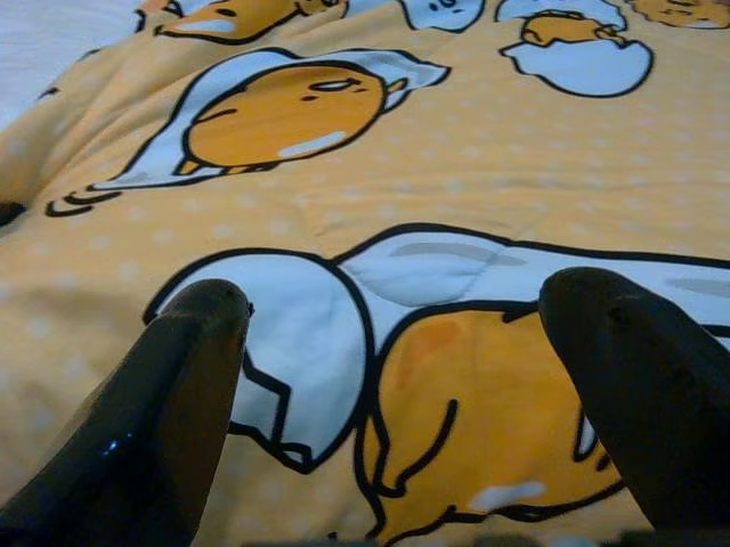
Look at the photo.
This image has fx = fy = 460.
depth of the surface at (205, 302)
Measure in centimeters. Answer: 8.8 cm
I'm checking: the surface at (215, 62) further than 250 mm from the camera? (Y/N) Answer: Y
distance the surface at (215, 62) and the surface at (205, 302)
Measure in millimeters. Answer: 352 mm
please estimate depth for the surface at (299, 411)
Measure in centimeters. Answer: 22.1 cm
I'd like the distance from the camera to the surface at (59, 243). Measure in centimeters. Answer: 26.0 cm
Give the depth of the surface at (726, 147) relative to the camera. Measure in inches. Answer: 12.5 in
